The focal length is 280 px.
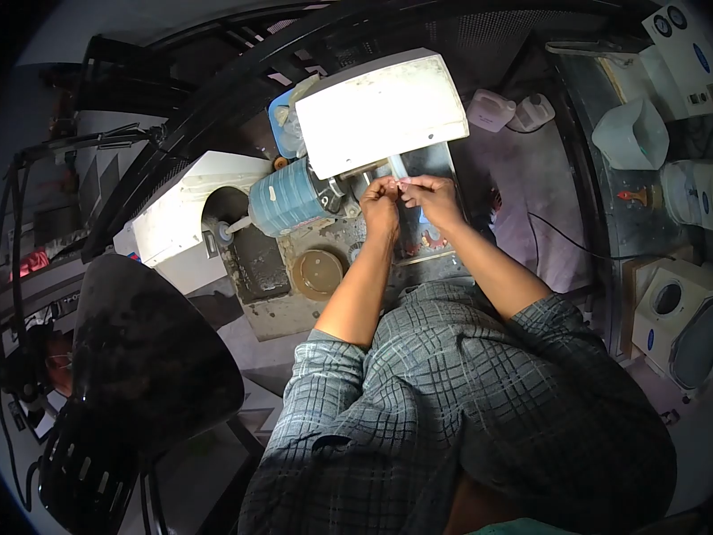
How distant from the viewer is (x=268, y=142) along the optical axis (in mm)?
662

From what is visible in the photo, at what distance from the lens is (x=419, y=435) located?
0.720 feet

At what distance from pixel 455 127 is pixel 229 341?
77.26 inches

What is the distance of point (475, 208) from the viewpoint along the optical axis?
1.170 metres

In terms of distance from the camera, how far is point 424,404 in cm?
26.9

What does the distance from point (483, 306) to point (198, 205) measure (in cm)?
51.9

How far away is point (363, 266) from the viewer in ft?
1.486

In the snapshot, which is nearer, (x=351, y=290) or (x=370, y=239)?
(x=351, y=290)

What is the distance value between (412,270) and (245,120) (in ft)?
1.992

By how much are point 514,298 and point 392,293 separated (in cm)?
34.5

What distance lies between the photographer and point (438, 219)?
456 millimetres

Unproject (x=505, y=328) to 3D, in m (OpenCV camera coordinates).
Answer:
(0.230, 0.092, 0.371)

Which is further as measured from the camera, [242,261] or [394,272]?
[242,261]

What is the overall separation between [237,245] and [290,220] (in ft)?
1.018

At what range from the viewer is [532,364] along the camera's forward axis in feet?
0.774

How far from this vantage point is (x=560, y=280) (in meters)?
1.168

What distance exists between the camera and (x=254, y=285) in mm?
761

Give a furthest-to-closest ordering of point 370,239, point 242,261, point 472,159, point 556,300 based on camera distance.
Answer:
point 472,159
point 242,261
point 370,239
point 556,300

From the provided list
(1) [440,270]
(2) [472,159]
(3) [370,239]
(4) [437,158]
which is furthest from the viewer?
(2) [472,159]

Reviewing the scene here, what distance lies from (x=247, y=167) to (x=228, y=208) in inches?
6.27

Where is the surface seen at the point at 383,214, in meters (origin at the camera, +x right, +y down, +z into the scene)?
(0.047, -0.094, 0.478)

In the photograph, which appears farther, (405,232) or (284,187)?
(405,232)

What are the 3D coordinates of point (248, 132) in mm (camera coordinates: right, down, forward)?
(-302, -373, 653)
